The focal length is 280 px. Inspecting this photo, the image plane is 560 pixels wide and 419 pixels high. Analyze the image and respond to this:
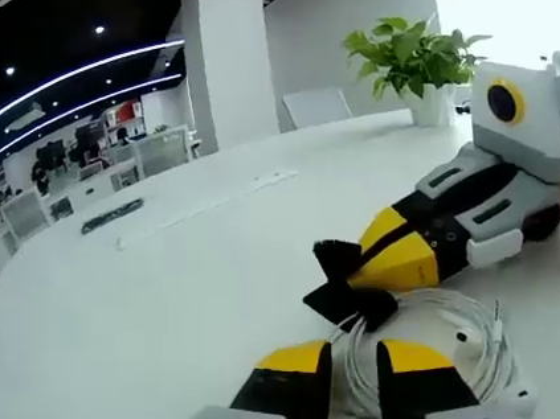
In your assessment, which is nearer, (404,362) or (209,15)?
(404,362)

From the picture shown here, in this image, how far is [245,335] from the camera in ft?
0.496

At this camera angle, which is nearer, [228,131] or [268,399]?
[268,399]

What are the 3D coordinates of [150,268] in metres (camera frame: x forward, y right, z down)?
(0.258, -0.134, 0.057)

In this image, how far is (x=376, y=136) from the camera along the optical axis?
0.634 meters

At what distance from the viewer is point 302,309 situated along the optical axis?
0.161 metres

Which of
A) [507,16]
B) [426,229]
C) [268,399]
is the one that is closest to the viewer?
[268,399]

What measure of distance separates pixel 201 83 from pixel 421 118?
7.738ft

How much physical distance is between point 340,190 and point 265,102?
267.4 centimetres

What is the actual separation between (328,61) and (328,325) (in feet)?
10.206

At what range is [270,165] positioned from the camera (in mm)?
556

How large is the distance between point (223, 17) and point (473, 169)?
289.1 centimetres

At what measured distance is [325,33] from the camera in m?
2.605

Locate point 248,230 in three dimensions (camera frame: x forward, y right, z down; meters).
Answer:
(0.288, -0.033, 0.022)

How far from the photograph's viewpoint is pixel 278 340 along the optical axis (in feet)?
0.466

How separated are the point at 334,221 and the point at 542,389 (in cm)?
22.0

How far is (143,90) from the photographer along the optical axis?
4.983 m

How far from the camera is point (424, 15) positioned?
66.42 inches

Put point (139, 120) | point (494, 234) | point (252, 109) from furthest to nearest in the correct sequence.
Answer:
point (139, 120) > point (252, 109) > point (494, 234)

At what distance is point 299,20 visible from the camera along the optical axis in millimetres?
2818

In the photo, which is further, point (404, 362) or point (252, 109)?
point (252, 109)

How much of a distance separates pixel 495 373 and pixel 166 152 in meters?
2.195

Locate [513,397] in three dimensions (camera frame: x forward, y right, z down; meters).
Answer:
(0.059, 0.082, 0.074)
